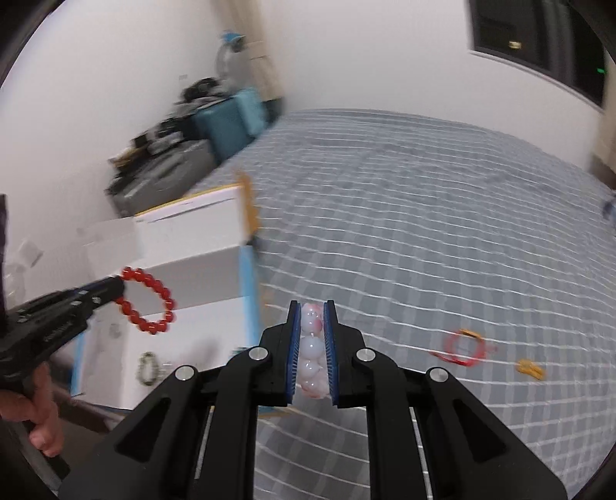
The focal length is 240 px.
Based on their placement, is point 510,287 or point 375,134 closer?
point 510,287

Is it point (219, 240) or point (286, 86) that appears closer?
point (219, 240)

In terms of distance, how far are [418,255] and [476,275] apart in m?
0.129

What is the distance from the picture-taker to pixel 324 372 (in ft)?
0.344

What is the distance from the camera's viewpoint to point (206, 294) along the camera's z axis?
0.395 meters

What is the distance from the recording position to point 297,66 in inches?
36.52

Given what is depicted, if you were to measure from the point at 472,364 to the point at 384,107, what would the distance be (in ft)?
3.551

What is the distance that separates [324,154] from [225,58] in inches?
34.97

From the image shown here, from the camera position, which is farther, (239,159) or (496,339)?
(239,159)

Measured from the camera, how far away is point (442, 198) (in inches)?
22.85

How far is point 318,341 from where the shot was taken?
113 mm

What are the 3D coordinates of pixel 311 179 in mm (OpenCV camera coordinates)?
(-10, -220, 709)

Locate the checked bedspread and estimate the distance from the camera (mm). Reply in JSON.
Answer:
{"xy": [423, 231], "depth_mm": 494}

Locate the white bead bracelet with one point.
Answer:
[312,350]

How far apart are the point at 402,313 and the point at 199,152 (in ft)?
3.001

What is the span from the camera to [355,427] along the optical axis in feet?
0.815

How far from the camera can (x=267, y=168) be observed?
0.793 meters

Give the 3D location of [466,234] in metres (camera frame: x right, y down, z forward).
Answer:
(0.353, -0.037, 0.471)

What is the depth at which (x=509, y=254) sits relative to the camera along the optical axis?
407 millimetres
